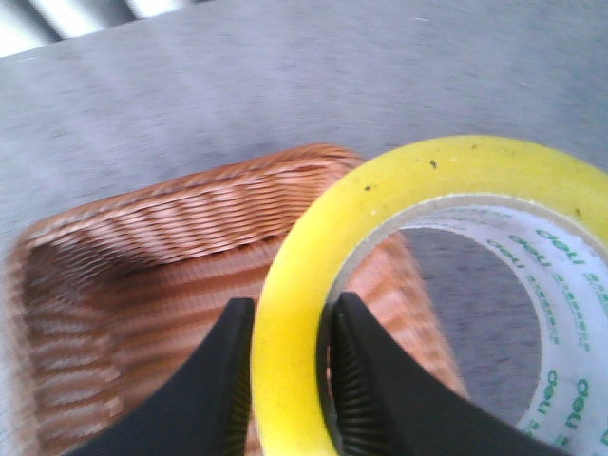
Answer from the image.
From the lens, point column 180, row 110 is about three hundred ninety-five millimetres away.
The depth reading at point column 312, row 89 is three hundred eighty-nine millimetres.
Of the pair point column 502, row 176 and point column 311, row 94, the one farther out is point column 311, row 94.
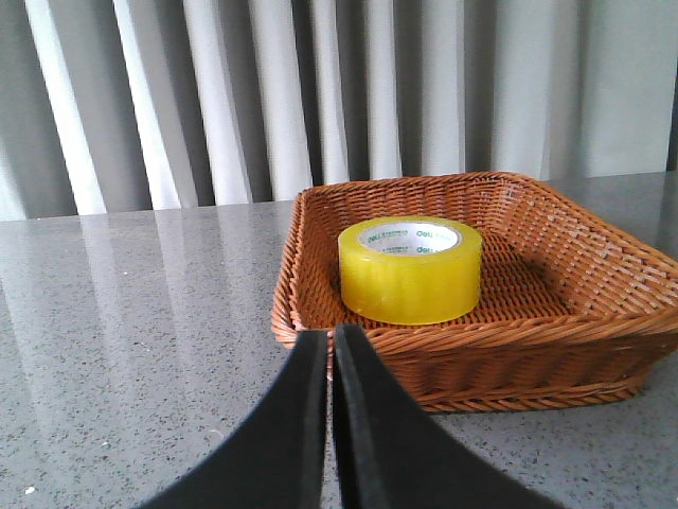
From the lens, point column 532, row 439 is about two hundred eighty-six millimetres away.
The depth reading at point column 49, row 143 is seven hundred sixty-two millimetres.
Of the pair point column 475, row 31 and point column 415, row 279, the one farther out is point column 475, row 31.
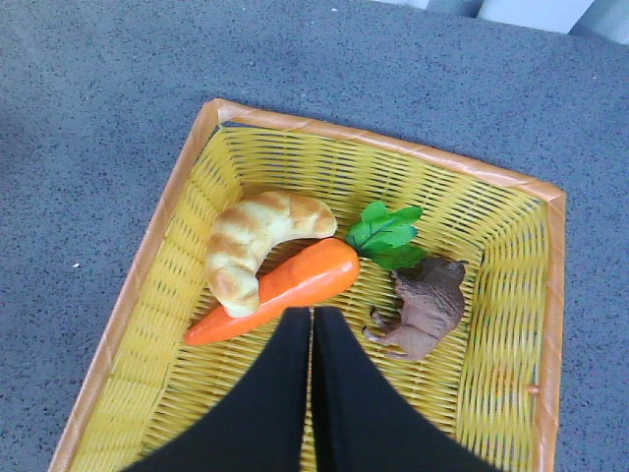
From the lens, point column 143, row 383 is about three hundred twenty-nine millimetres away.
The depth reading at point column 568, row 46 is four hundred eighty-two millimetres.
